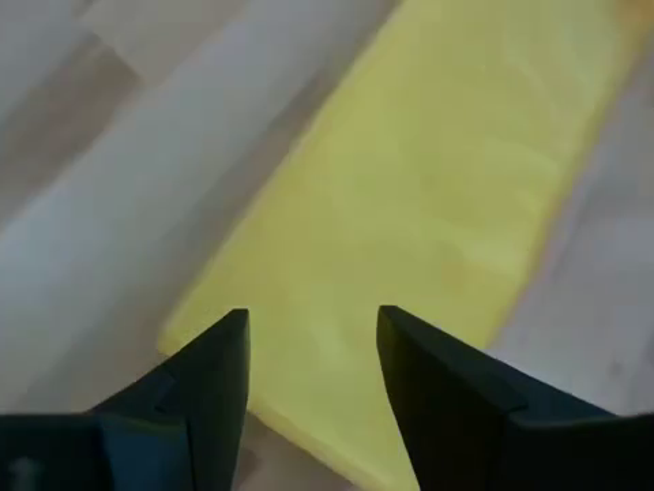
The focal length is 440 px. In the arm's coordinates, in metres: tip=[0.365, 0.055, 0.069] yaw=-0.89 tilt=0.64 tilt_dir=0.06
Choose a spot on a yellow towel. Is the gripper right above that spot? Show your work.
Yellow towel: pixel (398, 217)
Spot straight below the gripper: (223, 325)
Gap right in the image: about 0.086 m
Gap up in the image: about 0.051 m
Image right, in the arm's axes = (cos(yaw), sin(yaw)) = (cos(-0.89), sin(-0.89)) = (0.629, -0.777)
Image up, in the arm's axes = (-sin(yaw), cos(yaw)) = (0.777, 0.629)
Move = gap right * image right + gap up * image up = 0.086 * (0.629, -0.777) + 0.051 * (0.777, 0.629) = (0.094, -0.035) m
Target = tip + move = (0.365, 0.055) + (0.094, -0.035) = (0.459, 0.020) m
Distance to move = sqrt(0.094^2 + (-0.035)^2) = 0.100 m
Lined up (within 0.02 m)? 0.100 >= 0.02, so no
